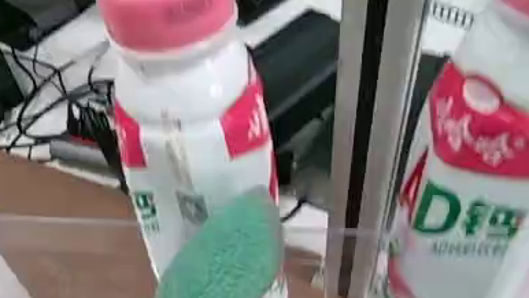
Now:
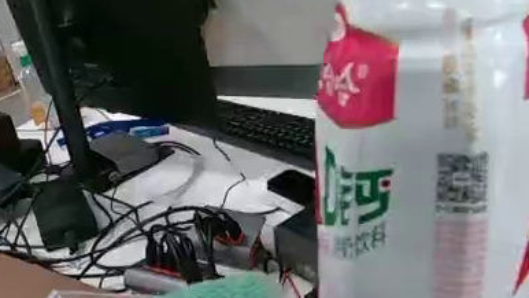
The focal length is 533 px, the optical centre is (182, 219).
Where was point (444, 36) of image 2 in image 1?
[165, 127]
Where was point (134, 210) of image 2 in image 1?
[57, 73]
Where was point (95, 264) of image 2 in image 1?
[23, 133]
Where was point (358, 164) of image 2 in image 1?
[132, 189]
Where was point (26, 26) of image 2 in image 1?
out of view
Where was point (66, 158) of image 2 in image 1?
out of view
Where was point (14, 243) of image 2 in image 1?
out of view
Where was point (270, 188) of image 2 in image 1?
hidden
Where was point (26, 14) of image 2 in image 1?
out of view
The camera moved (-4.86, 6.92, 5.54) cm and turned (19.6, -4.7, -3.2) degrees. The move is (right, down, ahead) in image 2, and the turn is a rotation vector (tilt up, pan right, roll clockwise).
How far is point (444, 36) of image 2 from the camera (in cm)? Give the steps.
In image 1: (165, 127)
Lens distortion: small
Corrected for the turn = (165, 127) rotated by (-19.6, 4.7, 3.2) degrees = (209, 312)
Parallax in y = 312 - 36 = 276 px
Pixels from centre = 312 - 219 = 93 px
Depth = (focal length * move down - pixels from centre * move ahead) / parallax = (533 * 6.92 - 93 * 5.54) / 276 = (3688.36 - 515.22) / 276 = 3173.14 / 276 = 11.5 cm
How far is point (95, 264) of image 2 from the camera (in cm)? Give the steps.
In image 1: (23, 133)
Lens distortion: small
Corrected for the turn = (23, 133) rotated by (-19.6, 4.7, 3.2) degrees = (70, 310)
Parallax in y = 310 - 264 = 46 px
Pixels from centre = 310 - 219 = 91 px
Depth = (focal length * move down - pixels from centre * move ahead) / parallax = (533 * 6.92 - 91 * 5.54) / 46 = (3688.36 - 504.14) / 46 = 3184.22 / 46 = 69.2 cm
